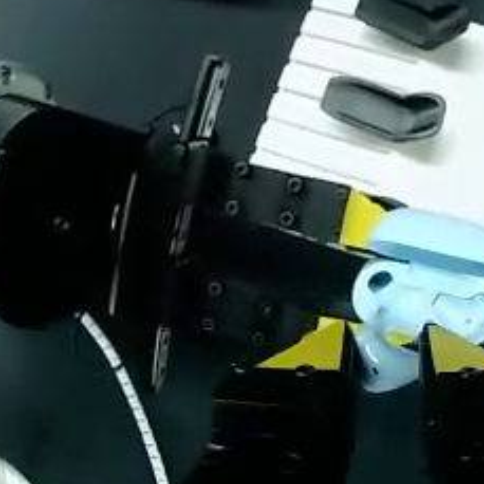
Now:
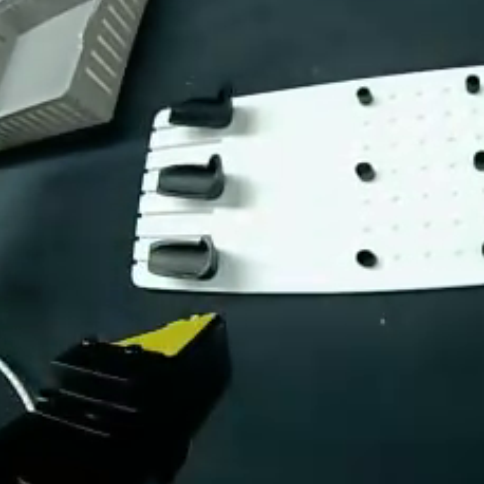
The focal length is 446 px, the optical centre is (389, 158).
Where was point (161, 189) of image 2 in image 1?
[328, 104]
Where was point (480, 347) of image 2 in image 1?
out of view
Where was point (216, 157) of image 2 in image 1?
[434, 96]
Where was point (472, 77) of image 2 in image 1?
out of view
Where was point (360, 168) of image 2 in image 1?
out of view
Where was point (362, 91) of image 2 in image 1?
out of view
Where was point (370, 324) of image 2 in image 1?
out of view
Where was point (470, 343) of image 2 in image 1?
out of view
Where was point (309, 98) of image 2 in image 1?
out of view
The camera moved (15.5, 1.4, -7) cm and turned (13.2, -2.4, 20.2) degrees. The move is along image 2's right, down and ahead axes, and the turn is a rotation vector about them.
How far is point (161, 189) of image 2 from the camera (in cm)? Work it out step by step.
Match in image 1: (328, 104)
Lens distortion: too large to triangulate
Estimated depth ≈ 31.0 cm
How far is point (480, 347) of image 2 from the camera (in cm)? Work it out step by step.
Match in image 1: out of view, so can't triangulate
Estimated depth ≈ 26.2 cm
